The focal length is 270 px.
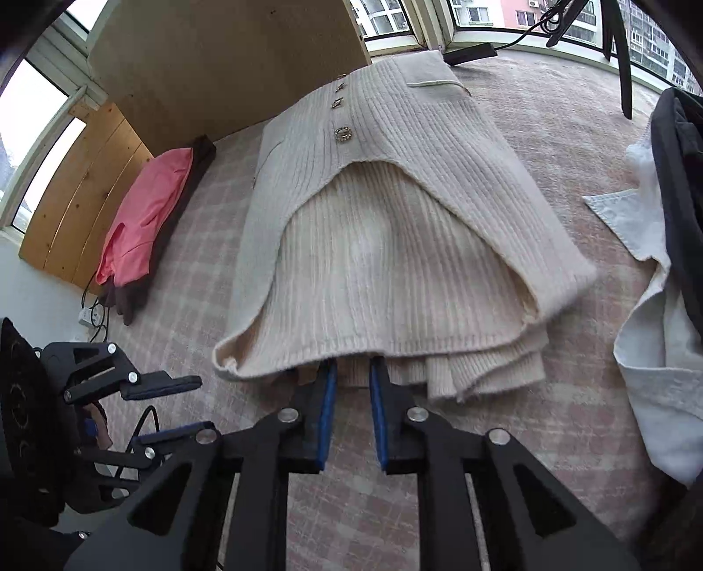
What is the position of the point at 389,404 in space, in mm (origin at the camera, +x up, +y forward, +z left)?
(-38, 87, -13)

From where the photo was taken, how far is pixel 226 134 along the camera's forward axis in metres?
0.370

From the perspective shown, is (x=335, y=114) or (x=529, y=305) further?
(x=335, y=114)

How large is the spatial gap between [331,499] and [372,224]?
0.170 metres

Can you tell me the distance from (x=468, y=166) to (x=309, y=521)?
0.796ft

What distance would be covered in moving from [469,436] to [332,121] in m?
0.200

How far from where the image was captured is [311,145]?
17.0cm

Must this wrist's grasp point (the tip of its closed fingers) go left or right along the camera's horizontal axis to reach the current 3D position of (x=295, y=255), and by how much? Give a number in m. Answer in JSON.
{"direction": "left", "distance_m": 0.032}

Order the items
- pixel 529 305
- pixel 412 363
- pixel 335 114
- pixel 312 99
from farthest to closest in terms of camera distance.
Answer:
pixel 312 99, pixel 335 114, pixel 412 363, pixel 529 305

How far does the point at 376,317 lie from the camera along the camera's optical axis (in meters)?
0.128

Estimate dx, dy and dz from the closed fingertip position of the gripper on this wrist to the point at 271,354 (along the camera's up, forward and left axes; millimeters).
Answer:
(5, 2, 42)

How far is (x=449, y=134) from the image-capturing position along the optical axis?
5.31 inches

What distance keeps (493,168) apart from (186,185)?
1.296ft

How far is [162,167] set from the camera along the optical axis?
31.6 cm

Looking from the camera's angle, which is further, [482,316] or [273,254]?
[273,254]

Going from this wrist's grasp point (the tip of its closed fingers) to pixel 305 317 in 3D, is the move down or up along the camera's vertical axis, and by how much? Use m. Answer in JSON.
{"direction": "up", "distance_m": 0.024}

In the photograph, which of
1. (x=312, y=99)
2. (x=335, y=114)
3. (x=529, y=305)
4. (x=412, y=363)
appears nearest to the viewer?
(x=529, y=305)

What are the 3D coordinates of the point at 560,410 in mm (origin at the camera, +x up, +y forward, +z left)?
(-65, 105, -114)

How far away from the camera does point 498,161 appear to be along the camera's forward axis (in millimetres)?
123

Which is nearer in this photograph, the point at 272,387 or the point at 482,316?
the point at 482,316

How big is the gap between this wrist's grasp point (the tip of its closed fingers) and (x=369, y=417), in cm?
4.1

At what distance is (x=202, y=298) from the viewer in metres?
0.240

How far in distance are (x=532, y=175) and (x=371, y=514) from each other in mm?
257

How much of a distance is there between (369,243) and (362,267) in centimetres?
1.3

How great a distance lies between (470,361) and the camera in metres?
0.110

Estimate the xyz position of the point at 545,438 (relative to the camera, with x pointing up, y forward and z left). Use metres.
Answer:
(-0.080, 0.103, -0.105)

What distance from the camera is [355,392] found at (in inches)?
6.09
